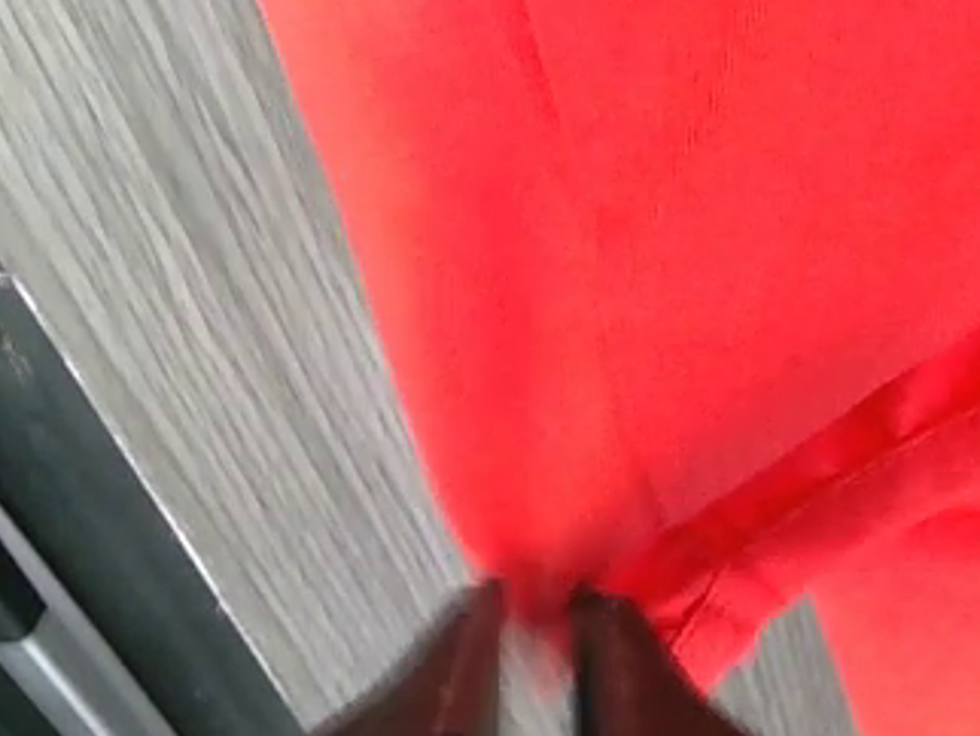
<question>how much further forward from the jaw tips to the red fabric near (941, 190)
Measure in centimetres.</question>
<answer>3.3 centimetres</answer>
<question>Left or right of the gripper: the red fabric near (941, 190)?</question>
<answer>right</answer>
